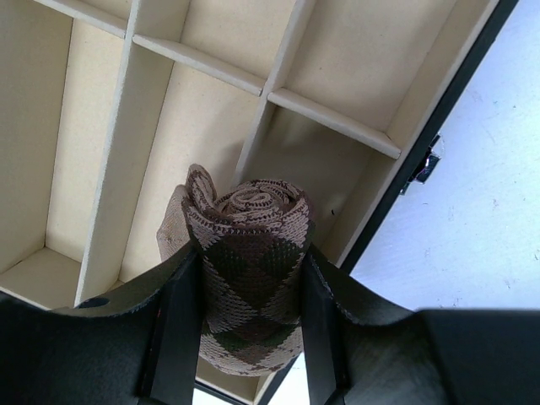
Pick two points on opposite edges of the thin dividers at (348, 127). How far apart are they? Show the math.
Physical size ~ 5.5 cm
Opposite edges: (270, 91), (400, 151)
Apparent size = sqrt((400 - 270)**2 + (151 - 91)**2) = 143 px
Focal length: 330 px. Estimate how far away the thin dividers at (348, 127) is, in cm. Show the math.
Distance = focal length * physical size / apparent size = 330 * 5.5 / 143 = 12.7 cm
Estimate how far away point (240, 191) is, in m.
0.131
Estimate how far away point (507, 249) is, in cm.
18.2
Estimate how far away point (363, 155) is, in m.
0.172
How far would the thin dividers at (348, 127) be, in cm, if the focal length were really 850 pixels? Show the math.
Distance = focal length * physical size / apparent size = 850 * 5.5 / 143 = 32.7 cm
